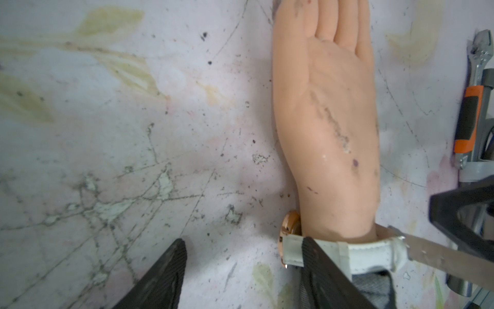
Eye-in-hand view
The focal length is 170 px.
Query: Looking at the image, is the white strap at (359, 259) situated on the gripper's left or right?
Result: Pretty sure it's right.
